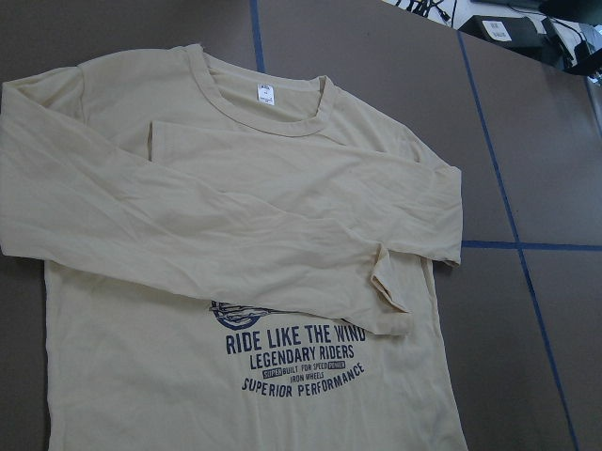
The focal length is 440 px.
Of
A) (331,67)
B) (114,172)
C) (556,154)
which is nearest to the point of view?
(114,172)

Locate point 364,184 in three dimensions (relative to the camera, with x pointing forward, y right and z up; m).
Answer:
(0.533, 0.077, 0.053)

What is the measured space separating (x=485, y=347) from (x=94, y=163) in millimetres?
486

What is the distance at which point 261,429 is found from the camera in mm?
374

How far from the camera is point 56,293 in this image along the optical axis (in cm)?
33.5

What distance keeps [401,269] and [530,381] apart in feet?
0.776

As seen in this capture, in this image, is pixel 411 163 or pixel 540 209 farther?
pixel 540 209

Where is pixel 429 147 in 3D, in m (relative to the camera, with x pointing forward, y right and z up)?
(0.625, 0.183, 0.116)

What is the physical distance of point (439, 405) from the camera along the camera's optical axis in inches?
18.67

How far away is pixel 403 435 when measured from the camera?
439 millimetres

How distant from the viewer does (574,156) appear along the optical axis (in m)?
0.829

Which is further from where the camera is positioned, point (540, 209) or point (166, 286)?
point (540, 209)

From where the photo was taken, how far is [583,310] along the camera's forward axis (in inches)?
26.60

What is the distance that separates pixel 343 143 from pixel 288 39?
5.97 inches

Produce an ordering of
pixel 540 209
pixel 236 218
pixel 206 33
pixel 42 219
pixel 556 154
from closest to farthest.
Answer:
pixel 42 219 → pixel 236 218 → pixel 206 33 → pixel 540 209 → pixel 556 154

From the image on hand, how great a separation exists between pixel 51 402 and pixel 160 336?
0.087 metres

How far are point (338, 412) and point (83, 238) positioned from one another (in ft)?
0.906

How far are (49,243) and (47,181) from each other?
0.177ft

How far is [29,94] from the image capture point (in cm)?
37.7

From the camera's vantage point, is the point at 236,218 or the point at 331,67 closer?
the point at 236,218

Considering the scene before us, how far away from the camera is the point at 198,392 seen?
360 mm

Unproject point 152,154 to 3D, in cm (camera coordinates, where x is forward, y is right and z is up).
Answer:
(41.3, -14.0, 7.0)

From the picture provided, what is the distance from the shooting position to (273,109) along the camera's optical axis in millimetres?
505
